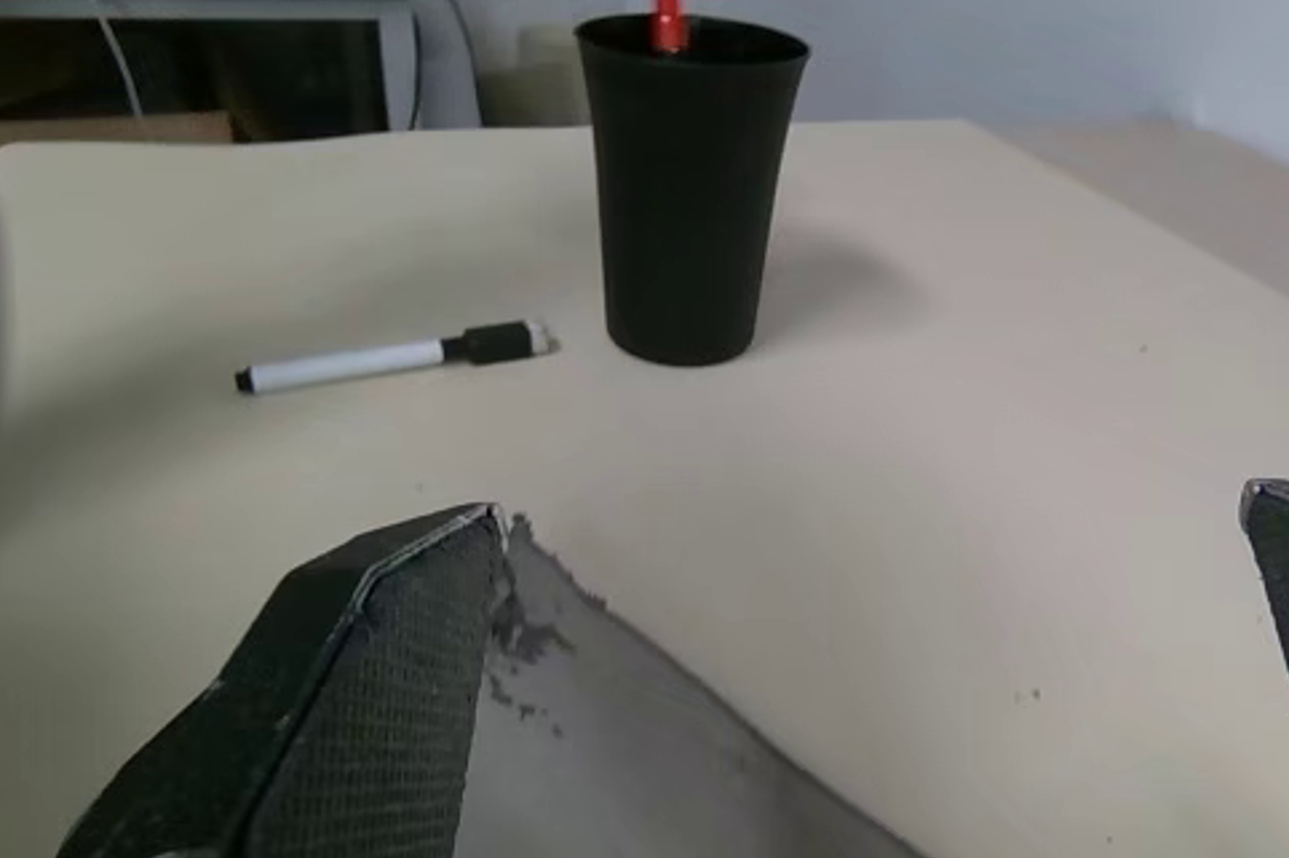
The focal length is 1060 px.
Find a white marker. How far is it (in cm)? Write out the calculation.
Position in the image: (514, 340)
Opposite edges: (236, 381), (548, 337)
Span in the image = sqrt((548 - 236)^2 + (381 - 337)^2) = 315 px
Actual span ≈ 11.0 cm
Distance = focal length * actual span / span in the image = 1060 * 11.0 / 315 = 37.0 cm
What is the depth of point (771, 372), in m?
0.404
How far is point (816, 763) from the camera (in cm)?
24.1
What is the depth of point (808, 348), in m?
0.424
